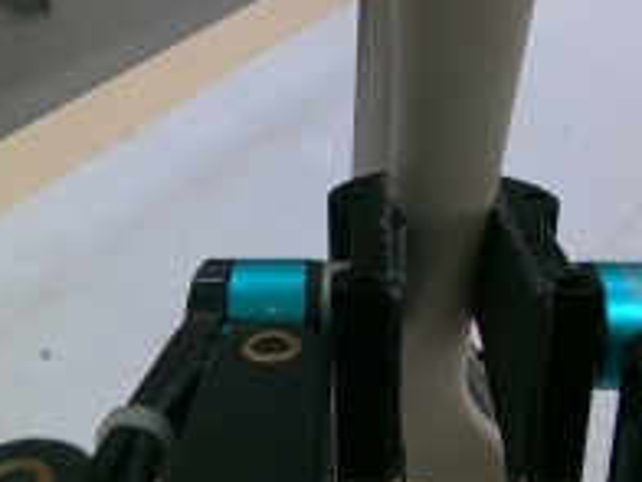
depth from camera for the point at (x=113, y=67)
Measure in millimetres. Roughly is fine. Around 1500 mm.
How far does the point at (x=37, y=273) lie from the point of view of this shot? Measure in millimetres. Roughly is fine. Around 373 mm.
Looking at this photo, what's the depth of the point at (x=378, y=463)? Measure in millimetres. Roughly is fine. Around 82 mm.
